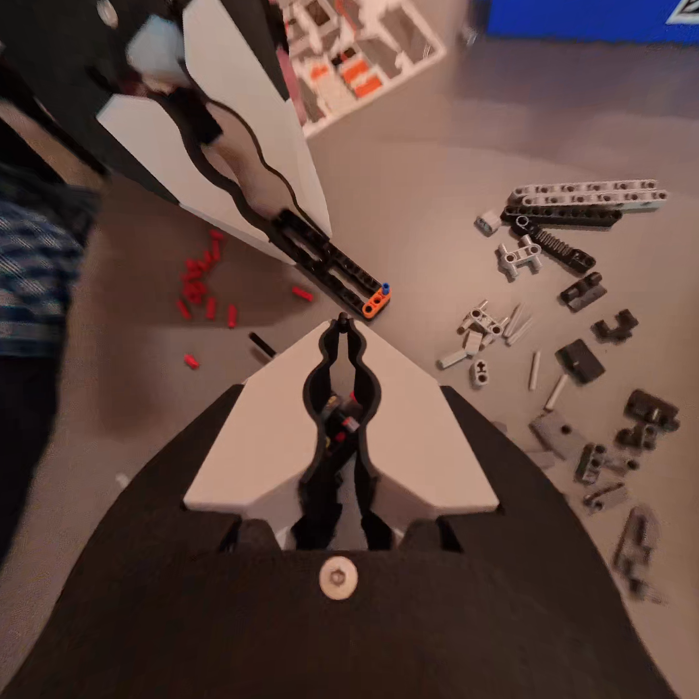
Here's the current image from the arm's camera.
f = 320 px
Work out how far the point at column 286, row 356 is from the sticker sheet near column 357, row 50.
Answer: 0.30 meters
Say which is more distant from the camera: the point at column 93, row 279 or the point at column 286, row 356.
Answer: the point at column 93, row 279
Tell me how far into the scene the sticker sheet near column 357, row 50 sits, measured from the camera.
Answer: 0.27 meters
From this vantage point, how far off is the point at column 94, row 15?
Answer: 0.11 meters
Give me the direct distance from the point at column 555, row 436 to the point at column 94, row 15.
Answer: 0.28 meters
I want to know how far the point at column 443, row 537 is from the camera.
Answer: 0.06 meters
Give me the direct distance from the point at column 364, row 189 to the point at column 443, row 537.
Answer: 0.24 meters
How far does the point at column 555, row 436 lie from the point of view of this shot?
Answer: 0.19 meters
